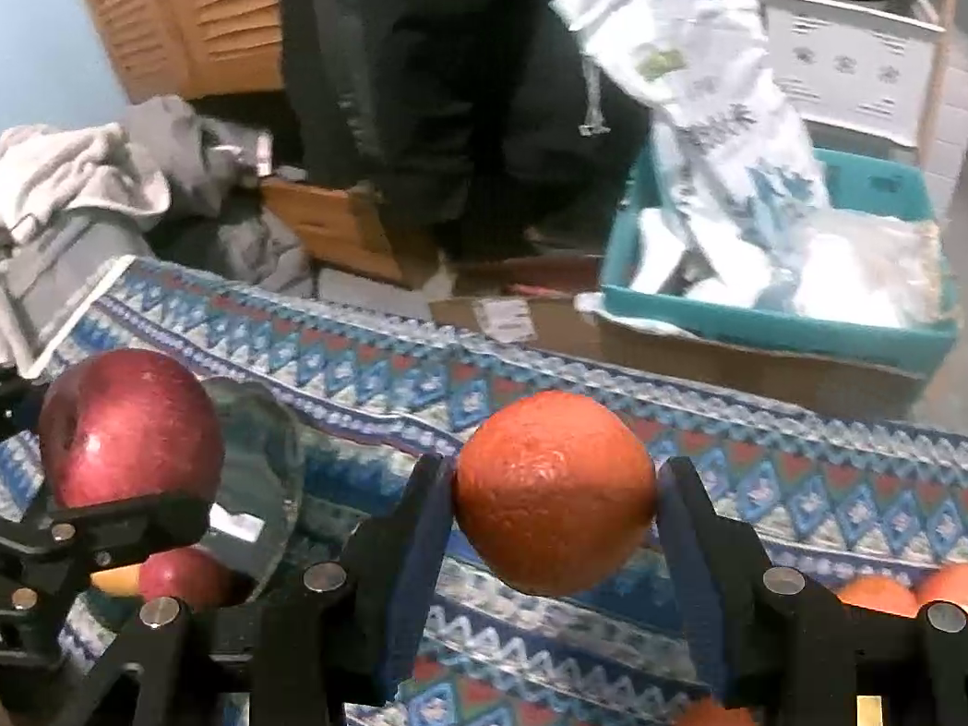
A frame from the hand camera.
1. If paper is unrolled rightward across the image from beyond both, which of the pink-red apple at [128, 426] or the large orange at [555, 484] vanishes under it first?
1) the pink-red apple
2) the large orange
1
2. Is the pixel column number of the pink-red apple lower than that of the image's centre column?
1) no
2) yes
2
